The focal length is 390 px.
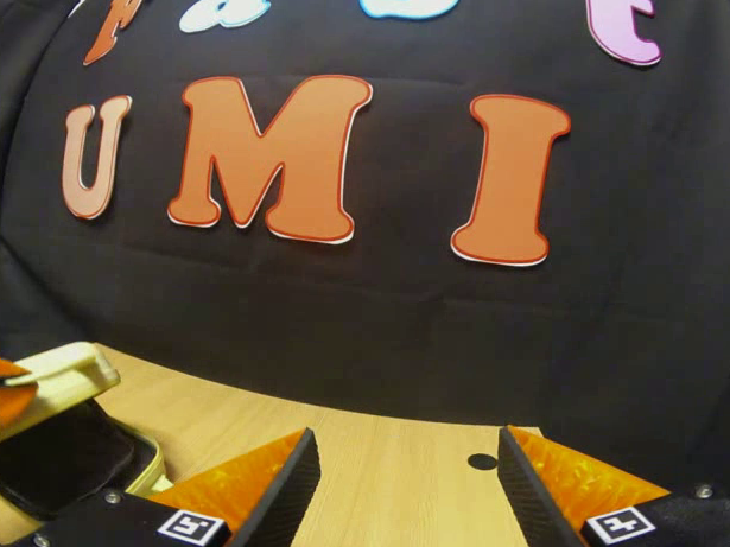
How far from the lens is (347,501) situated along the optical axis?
444mm

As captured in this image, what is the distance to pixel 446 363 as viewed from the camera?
620mm

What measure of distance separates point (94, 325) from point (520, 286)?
0.92m

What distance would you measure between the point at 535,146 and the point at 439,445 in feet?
1.90

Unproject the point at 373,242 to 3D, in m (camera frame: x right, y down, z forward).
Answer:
(0.012, -0.053, 0.577)

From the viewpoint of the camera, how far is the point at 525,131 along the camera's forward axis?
0.50 metres

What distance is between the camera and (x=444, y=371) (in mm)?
627

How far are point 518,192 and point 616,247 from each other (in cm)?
19.4

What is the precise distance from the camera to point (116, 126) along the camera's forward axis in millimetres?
610

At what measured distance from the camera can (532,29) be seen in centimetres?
46.0

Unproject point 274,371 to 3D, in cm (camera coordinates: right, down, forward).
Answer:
(-17.4, 21.1, 69.2)

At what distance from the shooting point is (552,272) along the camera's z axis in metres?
0.54

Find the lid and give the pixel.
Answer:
(50, 381)

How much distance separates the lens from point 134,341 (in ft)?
2.40

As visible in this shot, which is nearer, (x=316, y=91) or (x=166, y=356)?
(x=316, y=91)

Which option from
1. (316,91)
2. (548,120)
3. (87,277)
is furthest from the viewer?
(87,277)

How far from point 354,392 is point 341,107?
1.820 feet

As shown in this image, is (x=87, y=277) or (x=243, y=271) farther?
(x=87, y=277)
